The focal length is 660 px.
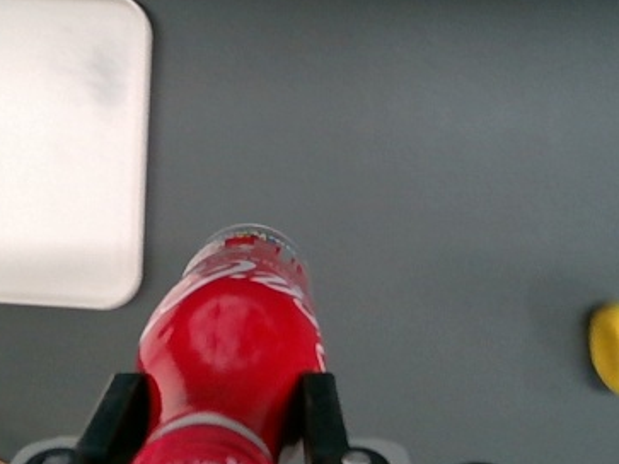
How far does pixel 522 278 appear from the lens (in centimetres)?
59.9

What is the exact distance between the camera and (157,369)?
0.156 meters

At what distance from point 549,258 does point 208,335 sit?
0.495 m

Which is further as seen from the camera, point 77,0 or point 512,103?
point 512,103

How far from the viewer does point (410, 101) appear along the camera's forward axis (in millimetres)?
560

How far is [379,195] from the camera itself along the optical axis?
57.1 centimetres

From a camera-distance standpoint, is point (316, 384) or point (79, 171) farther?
point (79, 171)

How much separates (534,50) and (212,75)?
0.898 feet

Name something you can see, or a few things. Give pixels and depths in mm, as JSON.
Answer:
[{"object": "coke bottle", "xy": [222, 362], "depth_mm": 154}]

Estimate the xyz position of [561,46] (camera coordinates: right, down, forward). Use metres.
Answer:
(0.214, -0.158, 0.565)

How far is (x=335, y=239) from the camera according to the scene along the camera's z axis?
0.574 m

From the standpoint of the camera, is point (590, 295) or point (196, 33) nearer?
point (196, 33)

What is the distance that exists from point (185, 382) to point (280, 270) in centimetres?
7.0

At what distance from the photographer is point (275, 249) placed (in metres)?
0.246

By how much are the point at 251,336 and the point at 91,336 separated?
446 mm

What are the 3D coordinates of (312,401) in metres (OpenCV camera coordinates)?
(0.000, 0.034, 0.136)

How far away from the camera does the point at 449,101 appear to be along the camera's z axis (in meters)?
0.563

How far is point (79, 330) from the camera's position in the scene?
56.5 cm
